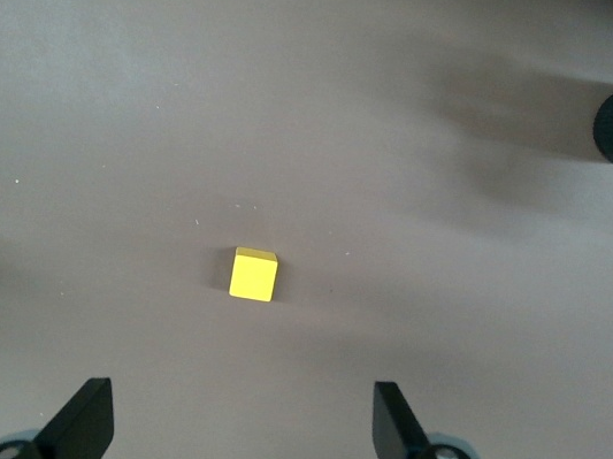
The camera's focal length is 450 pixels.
**Question:** Planning a pinch grasp on the block: how wide is it?
**Answer:** roughly 5.1 centimeters

**Question:** What's the z-distance of the block from the camera?
**Answer:** roughly 51.8 centimeters

